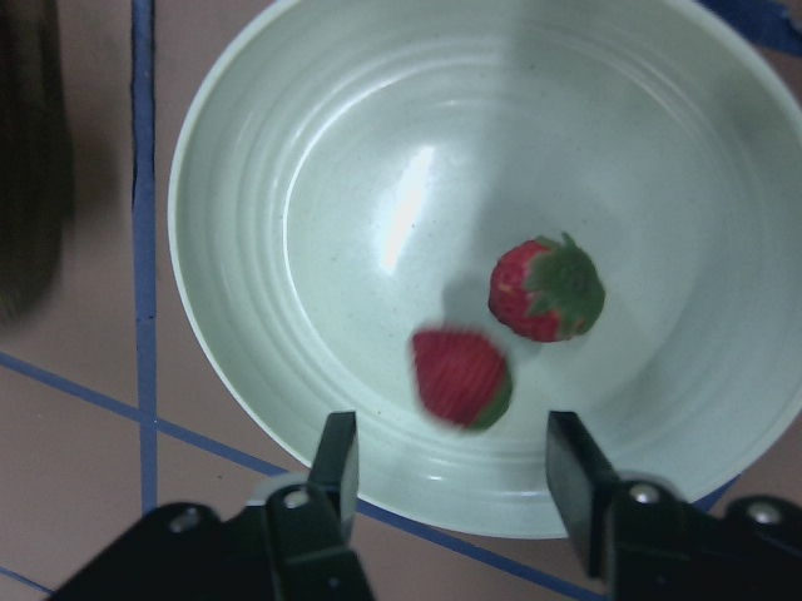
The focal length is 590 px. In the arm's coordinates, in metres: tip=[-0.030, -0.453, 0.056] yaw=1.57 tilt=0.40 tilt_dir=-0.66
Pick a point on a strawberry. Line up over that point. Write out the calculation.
Strawberry: pixel (546, 291)
Where the gripper would land: (476, 363)
Gap right in the picture ≈ 0.019 m
Gap up in the picture ≈ 0.030 m
Picture right, in the arm's axes = (cos(yaw), sin(yaw)) = (cos(1.57), sin(1.57)) = (0.001, 1.000)
Picture up, in the arm's axes = (-sin(yaw), cos(yaw)) = (-1.000, 0.001)
Move = gap right × picture right + gap up × picture up = 0.019 × (0.001, 1.000) + 0.030 × (-1.000, 0.001) = (-0.030, 0.019) m
Goal = tip + move = (-0.030, -0.453) + (-0.030, 0.019) = (-0.060, -0.434) m
Distance to move = √((-0.030)² + 0.019²) = 0.036 m
Lined up already (within 0.02 m)? 0.036 ≥ 0.02, so no
